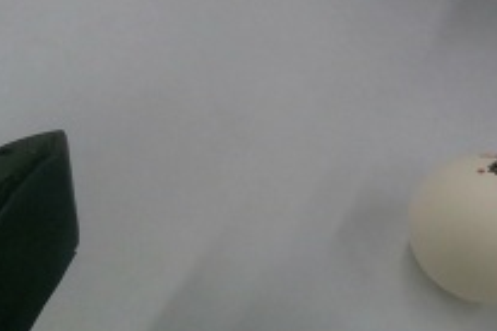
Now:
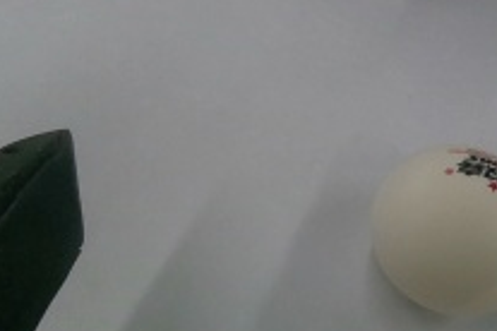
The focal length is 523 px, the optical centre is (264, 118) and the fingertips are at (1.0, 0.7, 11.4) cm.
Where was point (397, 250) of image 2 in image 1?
[433, 242]
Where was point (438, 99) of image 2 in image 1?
[463, 122]
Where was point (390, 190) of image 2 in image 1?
[427, 190]
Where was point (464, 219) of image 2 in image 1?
[495, 213]
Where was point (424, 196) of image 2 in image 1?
[460, 192]
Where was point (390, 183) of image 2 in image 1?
[426, 185]
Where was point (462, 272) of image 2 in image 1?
[492, 260]
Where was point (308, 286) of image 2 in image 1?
[346, 279]
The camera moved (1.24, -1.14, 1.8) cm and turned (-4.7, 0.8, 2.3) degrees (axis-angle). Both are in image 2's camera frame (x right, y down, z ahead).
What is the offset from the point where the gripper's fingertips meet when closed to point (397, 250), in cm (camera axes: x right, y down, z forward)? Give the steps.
Same point in image 1: (433, 242)
Lens distortion: small
With the camera's turn undone = (433, 242) rotated by (4.7, -0.8, -2.3) degrees = (426, 190)
Shift in y = 190 − 250 = -60 px
Pixels from centre = 190 − 118 = 72 px
Depth = (focal length × move down − pixels from centre × move ahead) ÷ shift = (523 × (-1.14) − 72 × 1.8) ÷ (-60) = (-596.22 − 129.6) ÷ (-60) = -725.82 ÷ (-60) = 12.1 cm
Right of the camera = (x − centre x) × depth ÷ focal length = (397 − 264) × 12.1 ÷ 523 = 3.1 cm
Down from the camera = (y − centre y) × depth ÷ focal length = (250 − 118) × 12.1 ÷ 523 = 3.1 cm
From the fingertips = (right, down, depth) − fingertips = (3.1, 3.1, 12.1) − (1.0, 0.7, 11.4) = (2.1, 2.4, 0.7) cm
Between the fingers? no
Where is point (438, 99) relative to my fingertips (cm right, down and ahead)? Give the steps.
Same point in image 1: (463, 122)
Lens distortion: small
With the camera's turn undone = (463, 122) rotated by (4.7, -0.8, -2.3) degrees = (454, 71)
Shift in y = 71 − 99 = -28 px
Pixels from centre = 71 − 118 = -47 px
Depth = (focal length × move down − pixels from centre × move ahead) ÷ shift = (523 × (-1.14) − (-47) × 1.8) ÷ (-28) = (-596.22 − (-84.6)) ÷ (-28) = -511.62 ÷ (-28) = 18.3 cm
Right of the camera = (x − centre x) × depth ÷ focal length = (438 − 264) × 18.3 ÷ 523 = 6.1 cm
Down from the camera = (y − centre y) × depth ÷ focal length = (99 − 118) × 18.3 ÷ 523 = -0.7 cm
From the fingertips = (right, down, depth) − fingertips = (6.1, -0.7, 18.3) − (1.0, 0.7, 11.4) = (5.1, -1.4, 6.9) cm
Between the fingers? no
